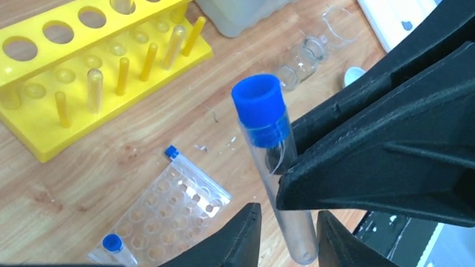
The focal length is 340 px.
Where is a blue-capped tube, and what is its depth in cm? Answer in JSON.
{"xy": [256, 91], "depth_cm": 8.4}
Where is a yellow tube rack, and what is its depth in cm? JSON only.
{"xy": [34, 69], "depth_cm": 26.5}
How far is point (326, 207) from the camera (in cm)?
11.1
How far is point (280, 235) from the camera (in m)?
0.44
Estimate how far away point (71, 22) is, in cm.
28.6
